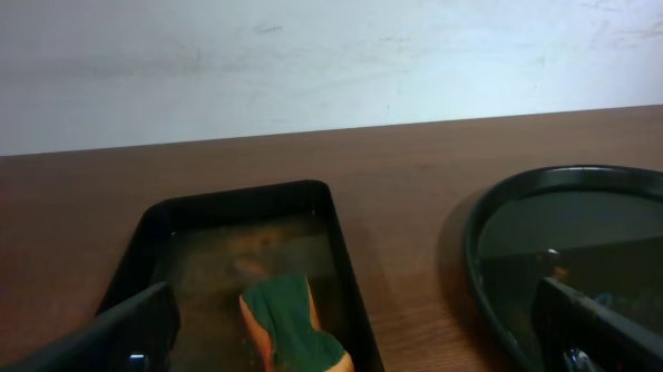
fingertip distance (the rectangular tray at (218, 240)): 316 mm
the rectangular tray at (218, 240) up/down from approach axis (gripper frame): down by 156 mm
